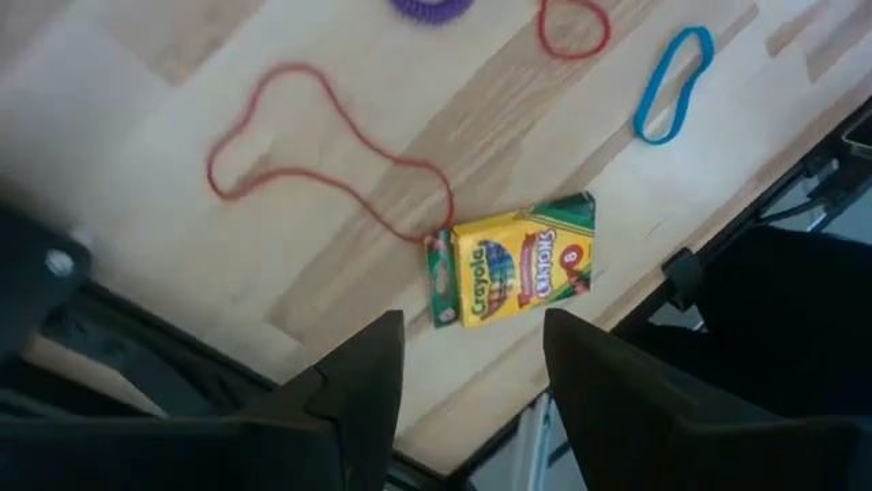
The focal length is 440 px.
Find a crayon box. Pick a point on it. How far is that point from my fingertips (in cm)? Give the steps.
Where the fingertips would meet: at (479, 327), depth ≈ 11.0 cm
Crayon box: at (515, 259), depth ≈ 27.8 cm
Forward = object depth - fingertip depth = 27.8 - 11.0 = 16.8 cm
Right of the fingertips ≈ 3.8 cm
Down from the fingertips ≈ -1.3 cm
Straight-line distance = √(forward² + right² + down²) = √(16.8² + 3.8² + (-1.3)²) = 17.3 cm
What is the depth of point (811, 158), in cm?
34.3
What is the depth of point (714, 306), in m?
0.382
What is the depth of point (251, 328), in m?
0.250
